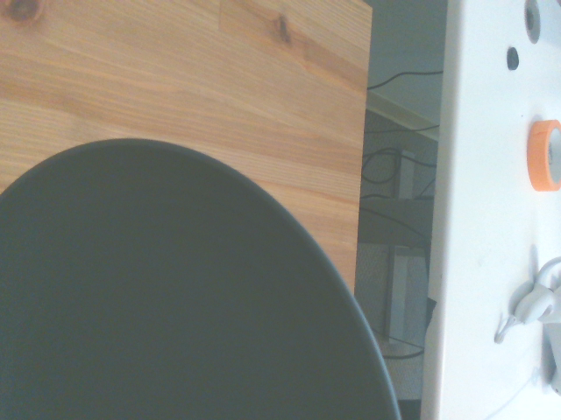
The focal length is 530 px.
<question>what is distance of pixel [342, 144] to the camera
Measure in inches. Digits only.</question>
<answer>18.4</answer>
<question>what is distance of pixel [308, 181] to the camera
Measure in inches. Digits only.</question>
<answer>17.1</answer>
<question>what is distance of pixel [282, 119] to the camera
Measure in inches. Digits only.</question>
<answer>16.1</answer>
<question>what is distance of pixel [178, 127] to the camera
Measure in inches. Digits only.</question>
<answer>13.3</answer>
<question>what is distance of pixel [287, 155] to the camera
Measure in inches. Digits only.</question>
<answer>16.3</answer>
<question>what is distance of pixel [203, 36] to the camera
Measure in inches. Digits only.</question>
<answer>13.9</answer>
